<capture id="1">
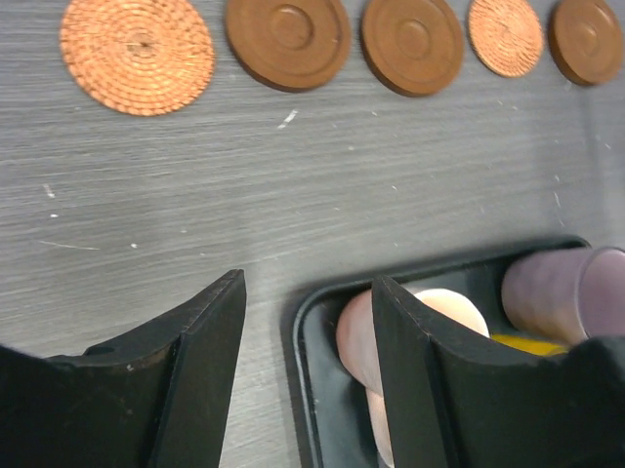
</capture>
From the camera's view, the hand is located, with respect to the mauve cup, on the left.
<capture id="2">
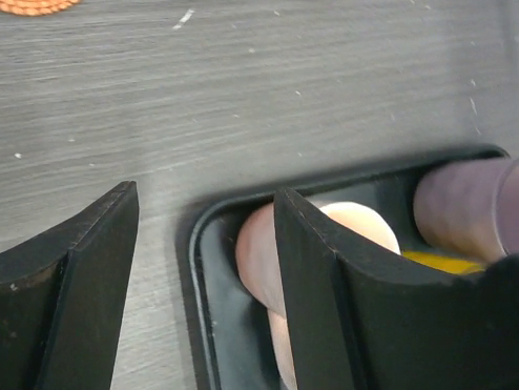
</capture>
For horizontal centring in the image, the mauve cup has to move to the left.
